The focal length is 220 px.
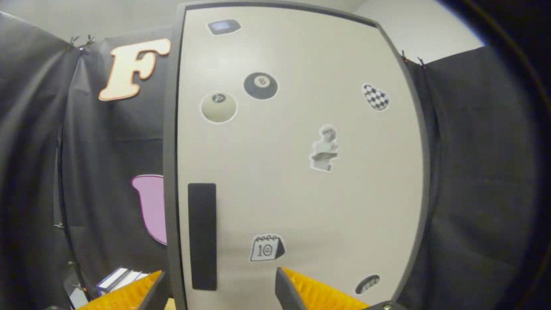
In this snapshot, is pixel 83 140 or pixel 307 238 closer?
pixel 307 238

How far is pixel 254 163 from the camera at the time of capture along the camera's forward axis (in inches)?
9.24

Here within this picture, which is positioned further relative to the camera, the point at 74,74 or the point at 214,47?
the point at 74,74

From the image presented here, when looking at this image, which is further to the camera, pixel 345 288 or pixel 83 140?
pixel 83 140

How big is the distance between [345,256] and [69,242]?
898 mm

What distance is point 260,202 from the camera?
232mm

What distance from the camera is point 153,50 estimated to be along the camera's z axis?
0.650m

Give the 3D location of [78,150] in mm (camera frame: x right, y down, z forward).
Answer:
(-701, -59, 553)

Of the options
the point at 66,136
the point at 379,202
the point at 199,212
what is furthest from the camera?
the point at 66,136

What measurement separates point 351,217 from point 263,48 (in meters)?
0.269

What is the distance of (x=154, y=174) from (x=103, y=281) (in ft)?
1.347

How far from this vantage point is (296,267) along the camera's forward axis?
9.23 inches

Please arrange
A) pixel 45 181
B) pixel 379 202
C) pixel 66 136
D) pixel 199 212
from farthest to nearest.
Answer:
pixel 66 136, pixel 45 181, pixel 379 202, pixel 199 212

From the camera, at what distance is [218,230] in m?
0.223

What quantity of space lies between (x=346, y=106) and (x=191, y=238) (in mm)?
261

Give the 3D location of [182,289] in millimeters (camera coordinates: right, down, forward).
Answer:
(-113, 201, 212)

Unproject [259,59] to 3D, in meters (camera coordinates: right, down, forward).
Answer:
(-0.012, -0.141, 0.254)

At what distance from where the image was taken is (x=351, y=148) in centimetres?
25.5

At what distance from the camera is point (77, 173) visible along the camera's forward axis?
0.536m

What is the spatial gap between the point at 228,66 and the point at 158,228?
0.605 metres

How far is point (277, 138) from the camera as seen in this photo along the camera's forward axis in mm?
241

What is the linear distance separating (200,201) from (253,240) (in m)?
0.080

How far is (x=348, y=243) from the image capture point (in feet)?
0.811
